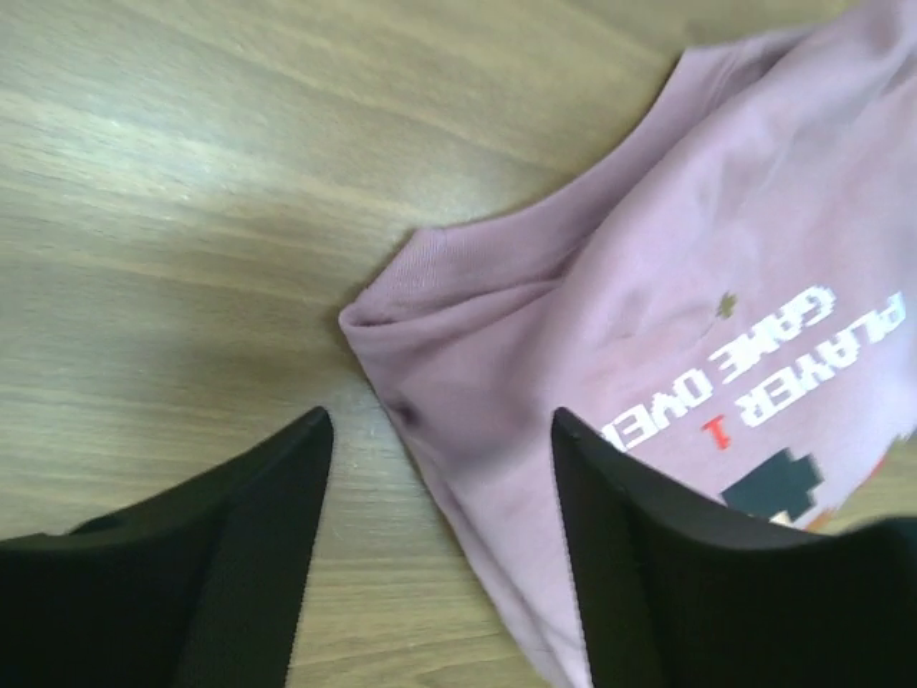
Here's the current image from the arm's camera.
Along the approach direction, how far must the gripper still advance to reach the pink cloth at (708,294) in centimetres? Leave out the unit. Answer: 7.1
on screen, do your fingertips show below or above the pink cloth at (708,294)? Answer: below
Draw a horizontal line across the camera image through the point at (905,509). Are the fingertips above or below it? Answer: above
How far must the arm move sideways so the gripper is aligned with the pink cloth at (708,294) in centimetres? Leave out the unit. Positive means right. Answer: +10.0
